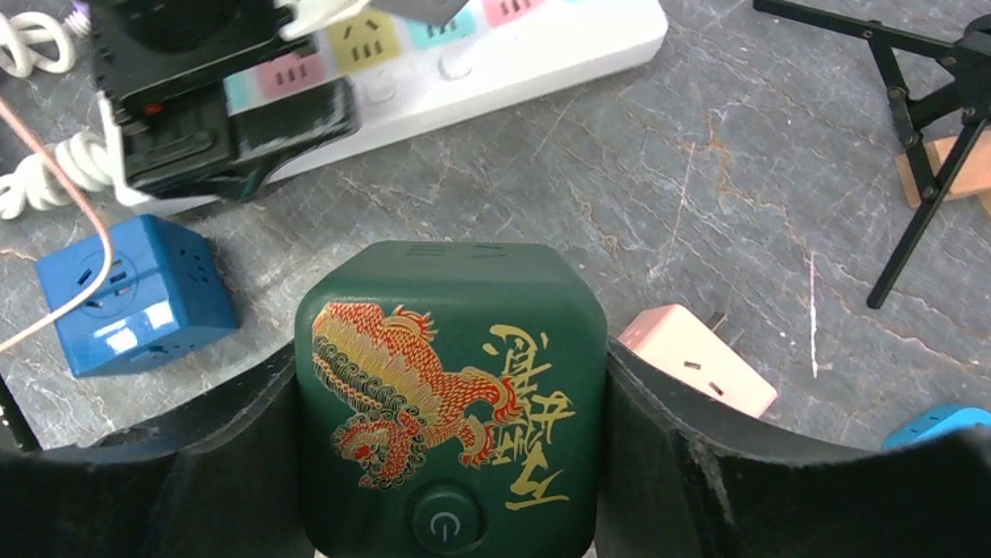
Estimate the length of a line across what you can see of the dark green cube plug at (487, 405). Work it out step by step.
True size ≈ 5.4 cm
Endpoints: (300, 402), (601, 408)
Size in the image = √((601 − 300)² + (408 − 402)²) = 301 px
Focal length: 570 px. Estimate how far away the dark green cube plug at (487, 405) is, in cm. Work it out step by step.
Distance = focal length × true size ÷ size in the image = 570 × 5.4 ÷ 301 = 10.2 cm
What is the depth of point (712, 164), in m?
0.323
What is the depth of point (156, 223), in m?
0.266
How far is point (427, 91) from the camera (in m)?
0.301
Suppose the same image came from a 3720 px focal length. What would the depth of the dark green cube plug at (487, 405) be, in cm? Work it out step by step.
Distance = focal length × true size ÷ size in the image = 3720 × 5.4 ÷ 301 = 66.7 cm
